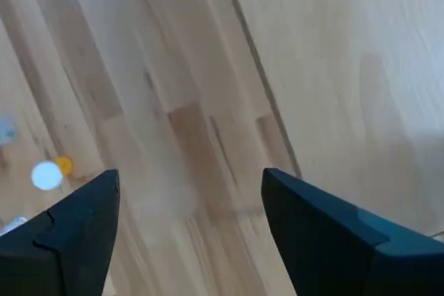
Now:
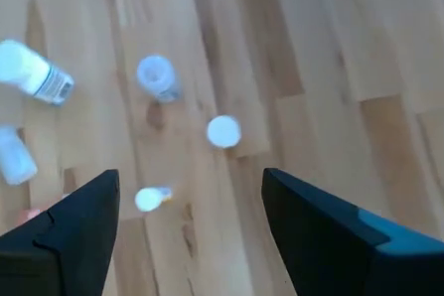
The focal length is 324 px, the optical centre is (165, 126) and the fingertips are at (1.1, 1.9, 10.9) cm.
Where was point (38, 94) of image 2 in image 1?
out of view
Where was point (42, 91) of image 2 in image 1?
out of view
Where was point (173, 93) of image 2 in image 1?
[8, 134]
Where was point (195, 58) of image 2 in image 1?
[21, 96]
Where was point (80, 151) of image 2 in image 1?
out of view
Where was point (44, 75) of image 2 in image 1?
out of view
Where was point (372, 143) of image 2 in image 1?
[181, 146]
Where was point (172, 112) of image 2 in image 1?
[11, 149]
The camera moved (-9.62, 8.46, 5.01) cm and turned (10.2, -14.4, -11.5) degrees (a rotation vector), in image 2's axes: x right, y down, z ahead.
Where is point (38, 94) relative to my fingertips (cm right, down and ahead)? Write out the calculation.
In image 1: out of view, so can't triangulate
Depth by eye ≈ 32.5 cm
Right of the camera = (x - centre x) · depth / focal length = (38 - 165) · 32.5 / 324 = -12.7 cm
Down from the camera = (y - centre y) · depth / focal length = (94 - 126) · 32.5 / 324 = -3.2 cm
From the fingertips = (right, down, depth) - fingertips = (-12.7, -3.2, 32.5) - (1.1, 1.9, 10.9) = (-13.8, -5.1, 21.6) cm
Is that point where the fingertips would close? no
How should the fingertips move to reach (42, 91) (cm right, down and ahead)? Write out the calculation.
In image 1: out of view, so can't triangulate
Depth by eye ≈ 32.3 cm
Right of the camera = (x - centre x) · depth / focal length = (42 - 165) · 32.3 / 324 = -12.3 cm
Down from the camera = (y - centre y) · depth / focal length = (91 - 126) · 32.3 / 324 = -3.5 cm
From the fingertips = (right, down, depth) - fingertips = (-12.3, -3.5, 32.3) - (1.1, 1.9, 10.9) = (-13.4, -5.4, 21.4) cm
Is that point where the fingertips would close? no
